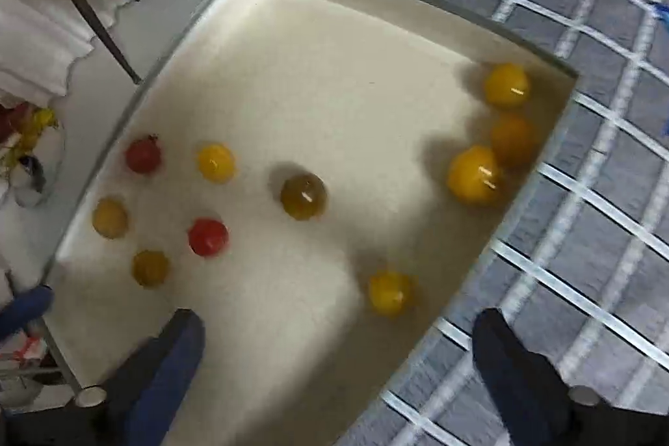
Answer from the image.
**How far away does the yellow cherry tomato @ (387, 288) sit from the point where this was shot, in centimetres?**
16.8 centimetres

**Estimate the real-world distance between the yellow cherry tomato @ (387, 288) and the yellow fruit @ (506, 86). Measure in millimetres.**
106 millimetres

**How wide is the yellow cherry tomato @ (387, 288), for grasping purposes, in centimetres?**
1.9 centimetres

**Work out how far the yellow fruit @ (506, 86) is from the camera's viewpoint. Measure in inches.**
6.5 inches

